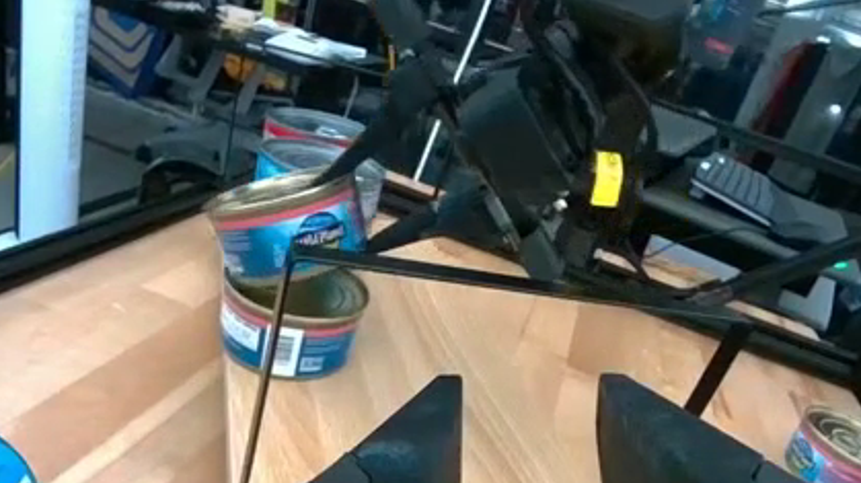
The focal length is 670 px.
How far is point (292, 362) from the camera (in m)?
0.378
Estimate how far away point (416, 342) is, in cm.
46.7
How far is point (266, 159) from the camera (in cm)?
42.9
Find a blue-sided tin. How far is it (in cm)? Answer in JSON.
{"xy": [274, 212], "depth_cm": 34.7}
